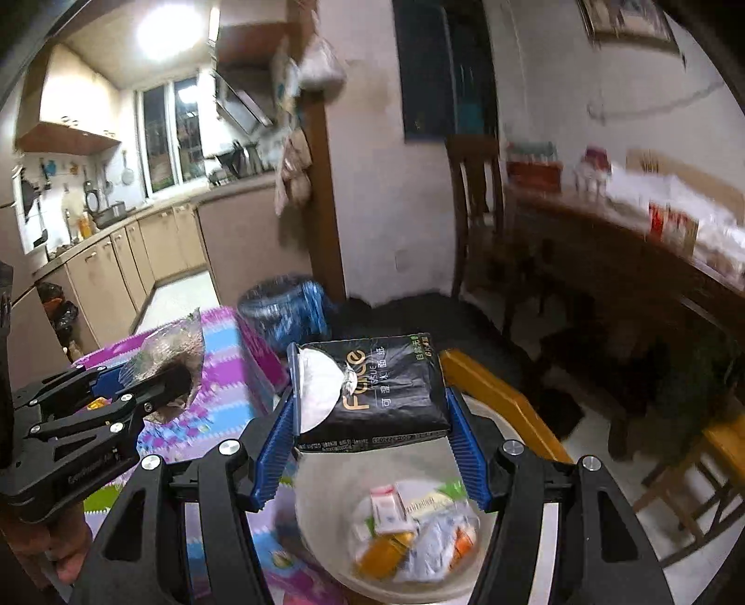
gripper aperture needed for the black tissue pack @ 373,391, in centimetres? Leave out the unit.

5.9

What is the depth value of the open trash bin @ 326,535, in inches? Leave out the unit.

11.5

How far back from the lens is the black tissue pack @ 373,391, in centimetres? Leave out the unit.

10.8

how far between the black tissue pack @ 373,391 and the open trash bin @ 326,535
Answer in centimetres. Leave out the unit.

32.1

